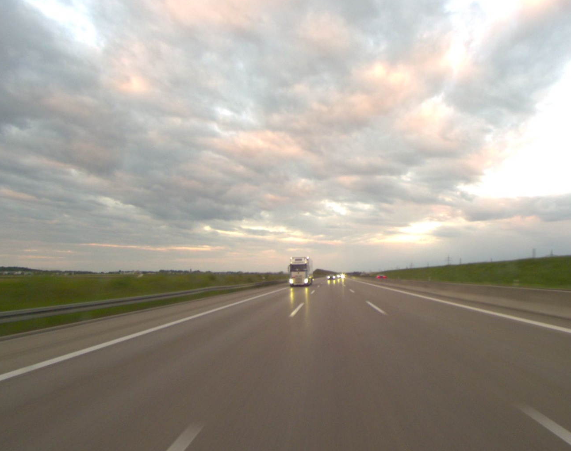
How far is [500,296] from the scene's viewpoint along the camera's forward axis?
1543 centimetres

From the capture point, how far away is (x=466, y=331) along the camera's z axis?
10.1 meters

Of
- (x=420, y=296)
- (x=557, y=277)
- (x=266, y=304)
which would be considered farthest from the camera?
(x=557, y=277)

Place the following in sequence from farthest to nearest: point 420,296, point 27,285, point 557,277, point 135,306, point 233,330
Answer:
point 557,277, point 420,296, point 135,306, point 27,285, point 233,330

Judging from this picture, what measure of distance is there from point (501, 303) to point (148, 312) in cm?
1584

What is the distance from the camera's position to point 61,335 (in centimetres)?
1250

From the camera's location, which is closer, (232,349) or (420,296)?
(232,349)

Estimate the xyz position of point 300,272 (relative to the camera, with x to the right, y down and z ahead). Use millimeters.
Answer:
(2203, 6387, 52963)

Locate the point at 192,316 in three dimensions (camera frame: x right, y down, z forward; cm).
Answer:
(-384, 389, 1699)

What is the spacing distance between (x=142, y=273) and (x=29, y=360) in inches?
786

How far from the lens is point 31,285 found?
17961 mm

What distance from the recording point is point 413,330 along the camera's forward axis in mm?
10793

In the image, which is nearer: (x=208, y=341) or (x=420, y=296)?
(x=208, y=341)

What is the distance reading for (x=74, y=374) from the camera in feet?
24.2

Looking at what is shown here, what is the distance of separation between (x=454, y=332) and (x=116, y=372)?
8.21 m

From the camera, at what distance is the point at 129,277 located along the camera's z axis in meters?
25.0

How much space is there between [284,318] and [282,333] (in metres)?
3.75

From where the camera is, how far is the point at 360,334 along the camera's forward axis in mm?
10488

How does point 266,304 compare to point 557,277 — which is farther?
point 557,277

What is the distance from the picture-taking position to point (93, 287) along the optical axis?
21672 mm

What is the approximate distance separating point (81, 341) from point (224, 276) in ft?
117

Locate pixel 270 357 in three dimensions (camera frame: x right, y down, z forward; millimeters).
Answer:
(-279, 2687, 7916)

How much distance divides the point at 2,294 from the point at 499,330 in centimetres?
1721
